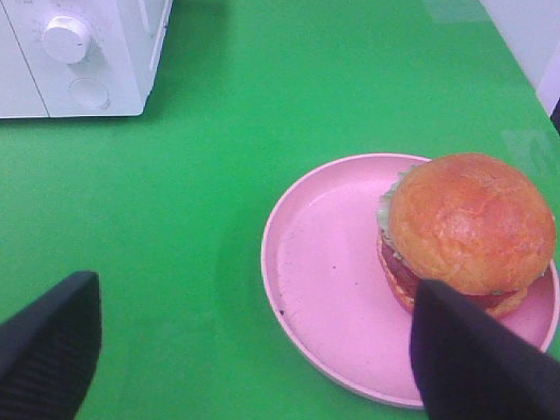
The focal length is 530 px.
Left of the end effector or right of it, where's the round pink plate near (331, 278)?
Right
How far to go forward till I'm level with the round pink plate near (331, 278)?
~23.8 cm
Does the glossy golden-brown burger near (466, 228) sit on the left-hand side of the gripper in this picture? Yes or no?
No
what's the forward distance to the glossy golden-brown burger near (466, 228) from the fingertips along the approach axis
~17.3 cm
